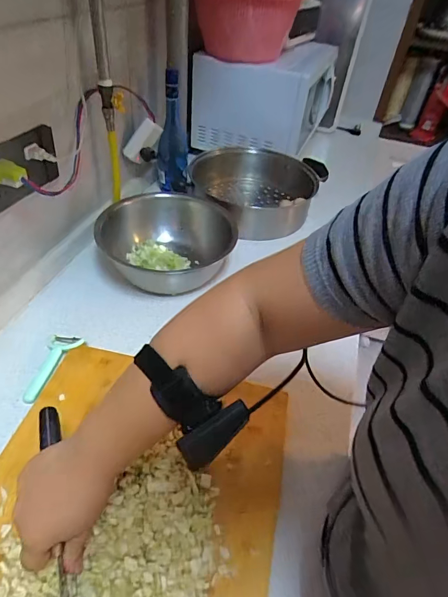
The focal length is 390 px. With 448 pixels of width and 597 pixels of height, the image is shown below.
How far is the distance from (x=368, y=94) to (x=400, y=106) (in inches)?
7.45

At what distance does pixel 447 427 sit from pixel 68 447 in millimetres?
308

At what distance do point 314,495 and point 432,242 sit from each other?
16.66 inches

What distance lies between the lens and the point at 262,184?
1.101 metres

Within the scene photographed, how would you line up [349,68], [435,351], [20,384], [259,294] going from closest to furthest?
[435,351] < [259,294] < [20,384] < [349,68]

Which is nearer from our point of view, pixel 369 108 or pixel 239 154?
pixel 239 154

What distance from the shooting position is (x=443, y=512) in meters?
0.205

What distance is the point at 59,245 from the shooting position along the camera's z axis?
78.7 cm

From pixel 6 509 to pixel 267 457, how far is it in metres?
0.317

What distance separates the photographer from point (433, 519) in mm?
209

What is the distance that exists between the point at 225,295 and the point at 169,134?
2.811ft

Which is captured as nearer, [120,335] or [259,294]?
[259,294]

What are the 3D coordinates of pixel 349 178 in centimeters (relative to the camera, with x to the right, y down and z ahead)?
(52.1, -49.9, 160.8)

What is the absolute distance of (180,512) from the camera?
43.0 centimetres

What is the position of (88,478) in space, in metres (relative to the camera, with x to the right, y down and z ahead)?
(-0.119, 0.158, 0.339)

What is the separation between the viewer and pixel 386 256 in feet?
0.787

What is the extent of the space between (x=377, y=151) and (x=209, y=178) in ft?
2.953

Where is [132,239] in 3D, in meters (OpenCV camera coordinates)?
(-0.199, -0.130, 0.844)

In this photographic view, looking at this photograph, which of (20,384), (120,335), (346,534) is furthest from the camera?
(120,335)

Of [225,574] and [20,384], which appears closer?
[225,574]

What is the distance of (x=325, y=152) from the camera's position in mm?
1512

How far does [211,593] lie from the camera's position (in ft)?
1.318

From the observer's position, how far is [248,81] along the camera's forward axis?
1.016 meters
